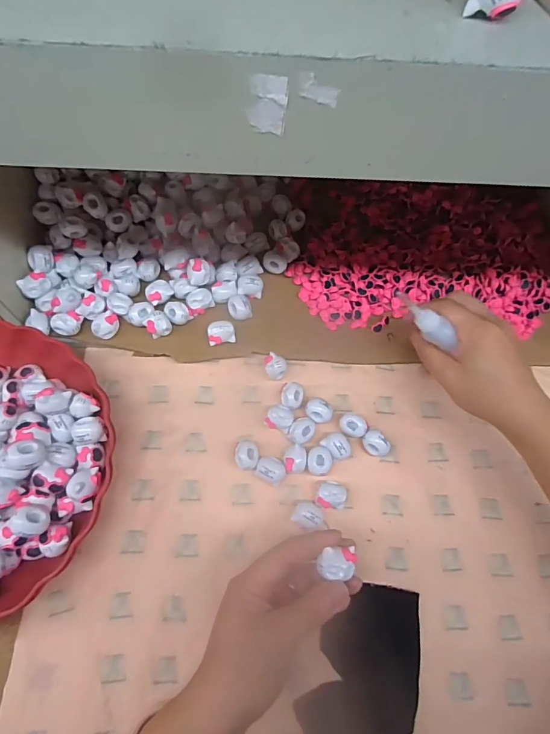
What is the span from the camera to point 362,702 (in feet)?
1.01

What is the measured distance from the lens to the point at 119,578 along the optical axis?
1.098 feet

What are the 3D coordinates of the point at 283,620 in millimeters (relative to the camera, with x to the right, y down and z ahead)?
(5, 159, 262)

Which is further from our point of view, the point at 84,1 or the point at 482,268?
the point at 482,268

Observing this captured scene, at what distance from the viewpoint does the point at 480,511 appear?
0.37m

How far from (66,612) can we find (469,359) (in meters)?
0.37

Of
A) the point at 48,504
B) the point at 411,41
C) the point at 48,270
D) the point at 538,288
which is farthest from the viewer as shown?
the point at 538,288

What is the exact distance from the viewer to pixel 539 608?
33.8cm

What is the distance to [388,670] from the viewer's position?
12.53 inches

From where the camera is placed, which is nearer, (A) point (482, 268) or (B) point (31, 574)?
(B) point (31, 574)

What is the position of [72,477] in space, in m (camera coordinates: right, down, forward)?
(-0.156, 0.085, 0.320)

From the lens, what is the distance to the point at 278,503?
368 millimetres

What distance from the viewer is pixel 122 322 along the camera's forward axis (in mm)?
408

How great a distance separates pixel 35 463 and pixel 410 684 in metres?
0.33

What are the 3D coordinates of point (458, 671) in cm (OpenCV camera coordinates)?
(14.2, 23.6, 32.3)

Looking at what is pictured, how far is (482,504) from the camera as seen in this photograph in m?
0.37

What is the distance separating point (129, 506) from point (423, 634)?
260mm

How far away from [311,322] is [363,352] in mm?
61

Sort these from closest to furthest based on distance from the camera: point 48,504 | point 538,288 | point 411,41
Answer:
point 411,41, point 48,504, point 538,288

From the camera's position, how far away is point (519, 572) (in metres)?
0.35

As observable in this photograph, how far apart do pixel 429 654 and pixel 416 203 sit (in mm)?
438

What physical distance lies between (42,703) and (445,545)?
33.2 cm

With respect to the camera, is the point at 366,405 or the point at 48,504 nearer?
the point at 48,504
